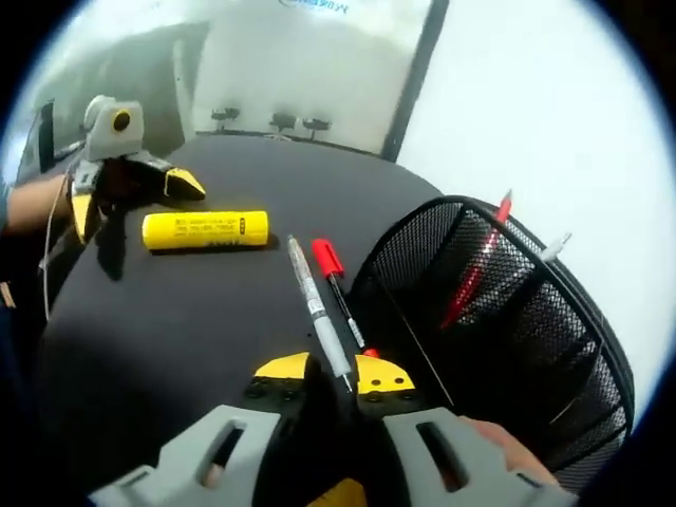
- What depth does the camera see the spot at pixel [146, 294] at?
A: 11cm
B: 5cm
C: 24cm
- A
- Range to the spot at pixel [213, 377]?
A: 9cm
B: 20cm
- A
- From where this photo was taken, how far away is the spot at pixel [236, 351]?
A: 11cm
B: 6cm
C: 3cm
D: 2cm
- A
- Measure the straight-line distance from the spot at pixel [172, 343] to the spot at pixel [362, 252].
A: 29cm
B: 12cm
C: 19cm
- C
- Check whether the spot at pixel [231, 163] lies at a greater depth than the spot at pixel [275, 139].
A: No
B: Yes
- A
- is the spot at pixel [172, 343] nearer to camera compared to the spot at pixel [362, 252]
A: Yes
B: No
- A
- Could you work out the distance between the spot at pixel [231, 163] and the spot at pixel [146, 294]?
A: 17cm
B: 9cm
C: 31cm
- C
